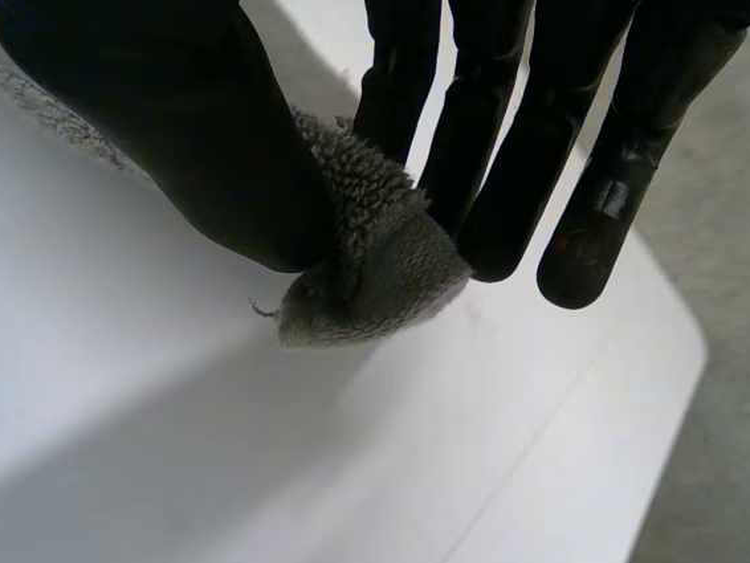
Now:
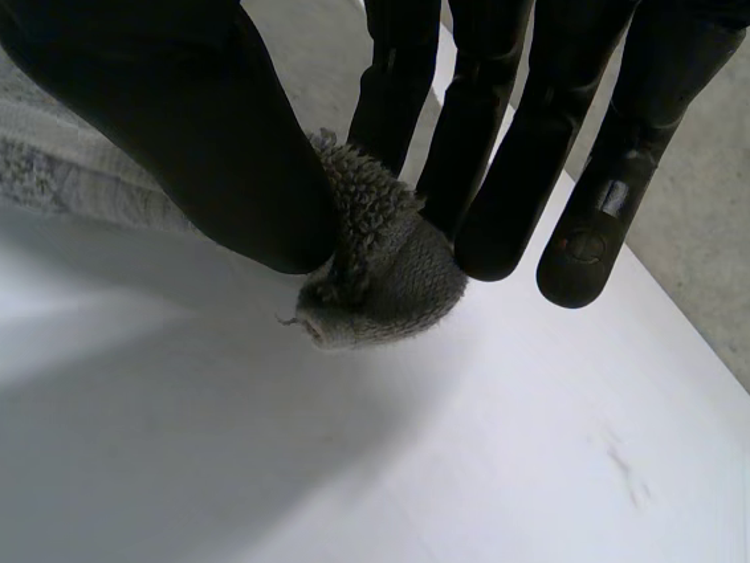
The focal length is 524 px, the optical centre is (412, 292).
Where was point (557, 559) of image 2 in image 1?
[387, 358]
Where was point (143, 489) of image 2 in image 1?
[119, 286]
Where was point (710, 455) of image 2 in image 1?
[580, 319]
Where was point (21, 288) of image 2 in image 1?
[53, 183]
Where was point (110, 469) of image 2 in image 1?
[102, 275]
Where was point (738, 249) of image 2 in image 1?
[670, 152]
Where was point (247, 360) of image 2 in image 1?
[182, 226]
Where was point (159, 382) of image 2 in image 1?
[129, 235]
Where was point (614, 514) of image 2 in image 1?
[450, 342]
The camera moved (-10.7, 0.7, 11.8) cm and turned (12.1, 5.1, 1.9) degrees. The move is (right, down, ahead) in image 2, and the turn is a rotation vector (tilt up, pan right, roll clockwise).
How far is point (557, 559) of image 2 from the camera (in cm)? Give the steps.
In image 1: (387, 358)
Lens distortion: small
Corrected for the turn = (387, 358) rotated by (-12.1, -5.1, -1.9) degrees = (342, 478)
Shift in x = 342 - 557 = -215 px
Pixels from centre = 342 - 412 = -70 px
Depth = (focal length × move right - pixels from centre × move ahead) / shift = (524 × (-10.7) - (-70) × 11.8) / (-215) = (-5606.8 - (-826)) / (-215) = -4780.8 / (-215) = 22.2 cm
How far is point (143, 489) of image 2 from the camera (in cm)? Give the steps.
In image 1: (119, 286)
Lens distortion: small
Corrected for the turn = (119, 286) rotated by (-12.1, -5.1, -1.9) degrees = (48, 413)
Shift in x = 48 - 143 = -95 px
Pixels from centre = 48 - 412 = -364 px
Depth = (focal length × move right - pixels from centre × move ahead) / shift = (524 × (-10.7) - (-364) × 11.8) / (-95) = (-5606.8 - (-4295.2)) / (-95) = -1311.6 / (-95) = 13.8 cm
